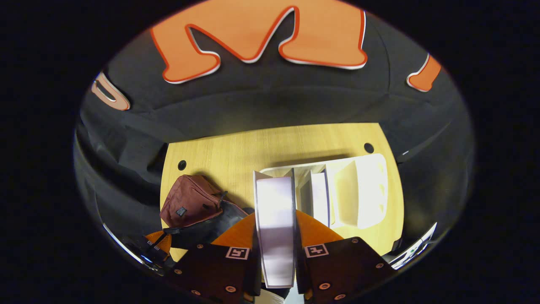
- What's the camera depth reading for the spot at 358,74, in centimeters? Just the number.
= 17.9
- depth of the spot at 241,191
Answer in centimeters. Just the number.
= 46.3
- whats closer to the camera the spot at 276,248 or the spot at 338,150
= spot at 276,248
